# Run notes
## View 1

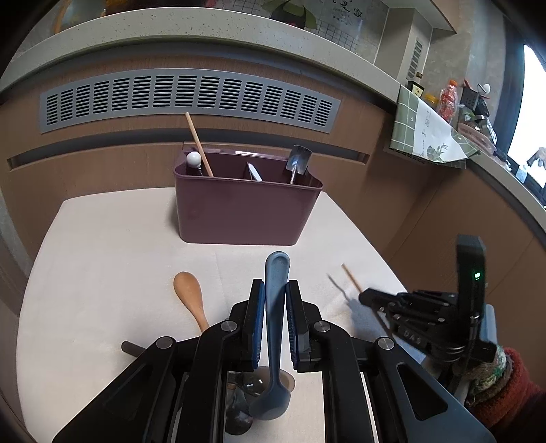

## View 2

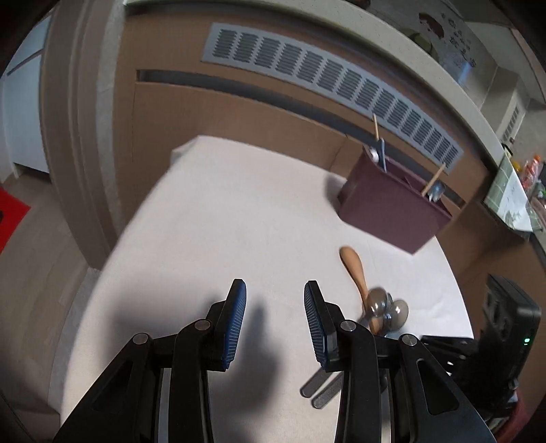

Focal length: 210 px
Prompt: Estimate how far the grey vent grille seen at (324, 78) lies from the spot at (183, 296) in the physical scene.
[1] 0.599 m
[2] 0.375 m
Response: 2

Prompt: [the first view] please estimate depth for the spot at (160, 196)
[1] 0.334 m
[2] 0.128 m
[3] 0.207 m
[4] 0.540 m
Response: 1

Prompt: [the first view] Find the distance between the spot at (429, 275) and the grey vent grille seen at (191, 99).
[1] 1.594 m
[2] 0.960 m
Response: 2

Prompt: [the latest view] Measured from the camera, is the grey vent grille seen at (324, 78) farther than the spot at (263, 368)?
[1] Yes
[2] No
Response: 1

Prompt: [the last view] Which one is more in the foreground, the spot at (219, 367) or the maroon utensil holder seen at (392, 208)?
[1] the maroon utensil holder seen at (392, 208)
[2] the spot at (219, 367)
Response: 2

